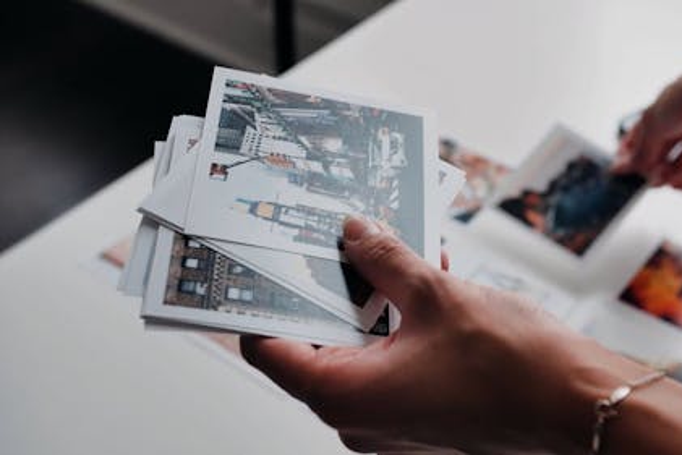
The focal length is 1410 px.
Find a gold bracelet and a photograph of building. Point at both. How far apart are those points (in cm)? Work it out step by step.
Gold bracelet: at (613, 405), depth ≈ 59.5 cm
Photograph of building: at (235, 289), depth ≈ 63.7 cm
Difference across the image ≈ 17.1 cm
Depth difference = 63.7 - 59.5 = 4.2 cm
Total distance = sqrt(difference across the image^2 + depth difference^2) = sqrt(17.1^2 + 4.2^2) = 17.6 cm
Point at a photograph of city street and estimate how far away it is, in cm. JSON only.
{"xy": [306, 169], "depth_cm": 70.4}
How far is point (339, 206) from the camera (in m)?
0.69
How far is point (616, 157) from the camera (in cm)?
96.1
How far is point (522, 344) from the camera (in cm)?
60.8
